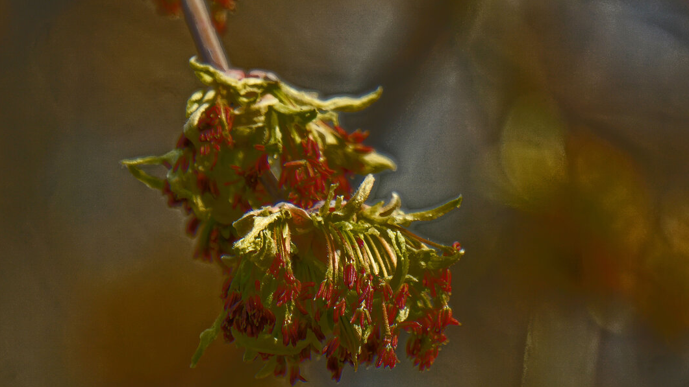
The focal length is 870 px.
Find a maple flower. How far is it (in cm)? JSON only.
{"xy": [335, 285], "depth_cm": 8.1}
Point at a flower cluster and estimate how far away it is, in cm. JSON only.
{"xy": [306, 234], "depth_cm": 8.4}
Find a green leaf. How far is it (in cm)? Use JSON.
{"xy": [427, 213], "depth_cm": 8.6}
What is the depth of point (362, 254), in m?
0.082
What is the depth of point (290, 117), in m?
0.089
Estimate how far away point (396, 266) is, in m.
0.083
